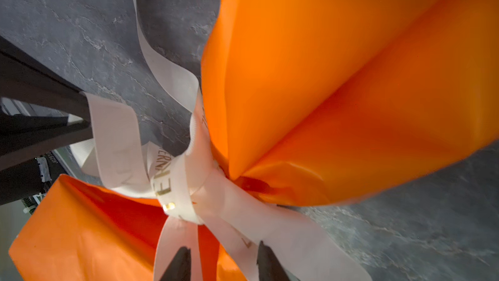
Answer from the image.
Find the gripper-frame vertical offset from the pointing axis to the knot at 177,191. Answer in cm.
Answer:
Move 2.4 centimeters up.
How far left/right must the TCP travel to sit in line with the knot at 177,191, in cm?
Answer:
Best guess: 2.0 centimeters to the left.
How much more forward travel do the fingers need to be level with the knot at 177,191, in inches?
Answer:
About 0.6 inches.
